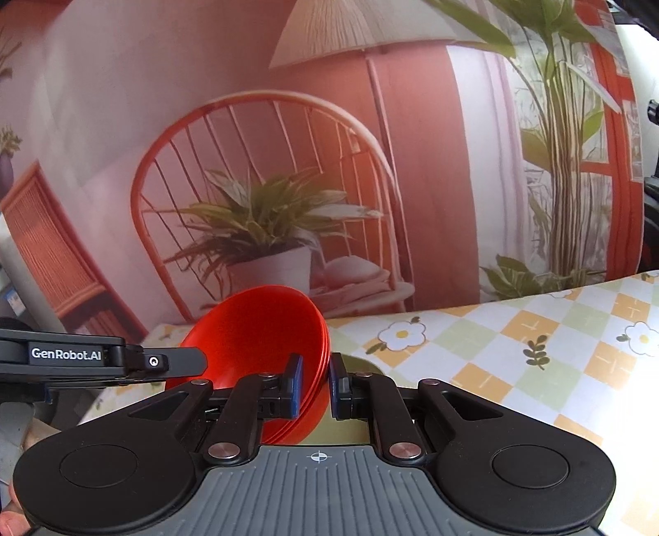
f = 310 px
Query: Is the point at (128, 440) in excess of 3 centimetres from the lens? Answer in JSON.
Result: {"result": true}
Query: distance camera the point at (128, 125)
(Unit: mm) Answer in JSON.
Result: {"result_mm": 338}
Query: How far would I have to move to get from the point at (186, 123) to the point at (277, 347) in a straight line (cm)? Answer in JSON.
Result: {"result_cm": 33.7}
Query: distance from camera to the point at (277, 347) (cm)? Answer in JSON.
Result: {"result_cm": 18.8}
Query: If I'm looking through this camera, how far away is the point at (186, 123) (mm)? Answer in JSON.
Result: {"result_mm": 345}
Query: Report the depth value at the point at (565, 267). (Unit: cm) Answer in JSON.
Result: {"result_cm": 41.2}
